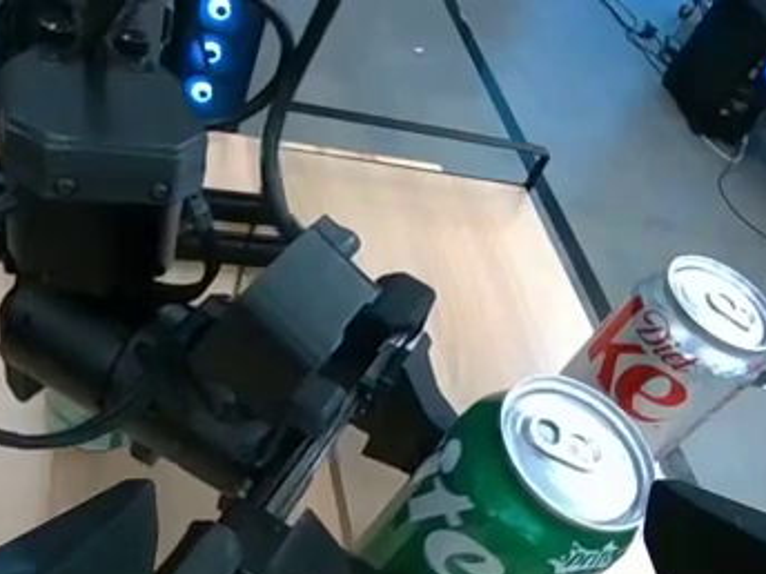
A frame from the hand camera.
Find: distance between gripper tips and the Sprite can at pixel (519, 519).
Around 10.4 cm to the Sprite can at pixel (519, 519).
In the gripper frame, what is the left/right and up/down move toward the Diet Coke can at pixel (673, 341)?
Aligning the claw with the Diet Coke can at pixel (673, 341) in the gripper frame takes 12.2 cm right and 2.9 cm down.
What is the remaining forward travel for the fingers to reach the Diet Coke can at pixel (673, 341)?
About 19.3 cm, forward only.
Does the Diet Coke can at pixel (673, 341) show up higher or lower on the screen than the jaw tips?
In the picture, the Diet Coke can at pixel (673, 341) appears higher than the jaw tips.
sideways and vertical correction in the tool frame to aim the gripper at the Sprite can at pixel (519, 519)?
To line the gripper up with the Sprite can at pixel (519, 519) in its own frame, it should move 3.6 cm right and 5.0 cm down.
